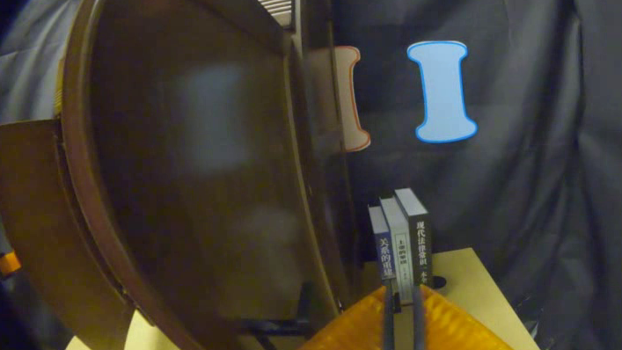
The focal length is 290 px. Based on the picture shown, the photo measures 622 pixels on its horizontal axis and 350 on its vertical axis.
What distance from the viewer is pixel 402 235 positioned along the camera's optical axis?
45.1cm

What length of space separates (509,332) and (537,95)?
0.635 m

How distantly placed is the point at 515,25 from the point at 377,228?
69.7cm

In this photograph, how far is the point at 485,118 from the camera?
57.6 centimetres

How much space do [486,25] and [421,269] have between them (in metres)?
0.695

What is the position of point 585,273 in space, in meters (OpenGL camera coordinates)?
(0.754, -0.343, -0.469)

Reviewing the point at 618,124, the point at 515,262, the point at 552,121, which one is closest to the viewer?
the point at 618,124

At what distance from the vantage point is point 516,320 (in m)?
0.343

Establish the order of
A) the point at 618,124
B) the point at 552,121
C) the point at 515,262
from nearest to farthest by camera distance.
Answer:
the point at 618,124 < the point at 552,121 < the point at 515,262

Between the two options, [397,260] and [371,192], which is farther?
[371,192]

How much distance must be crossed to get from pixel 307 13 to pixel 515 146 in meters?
0.590

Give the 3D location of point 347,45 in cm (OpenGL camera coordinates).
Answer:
(6.6, 34.9, -60.3)

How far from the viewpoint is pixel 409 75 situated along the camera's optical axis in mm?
597

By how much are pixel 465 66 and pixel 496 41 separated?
131 millimetres

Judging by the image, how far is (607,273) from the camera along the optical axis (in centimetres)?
37.1

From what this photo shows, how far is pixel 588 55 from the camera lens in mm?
400

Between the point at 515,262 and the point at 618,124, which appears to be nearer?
the point at 618,124

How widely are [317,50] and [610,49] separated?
27.89 inches

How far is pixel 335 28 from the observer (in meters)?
0.599

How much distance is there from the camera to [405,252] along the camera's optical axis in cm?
45.7

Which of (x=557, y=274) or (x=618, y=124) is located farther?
(x=557, y=274)

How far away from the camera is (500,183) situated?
58.9cm

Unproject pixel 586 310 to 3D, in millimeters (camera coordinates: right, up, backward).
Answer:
(766, -492, -433)
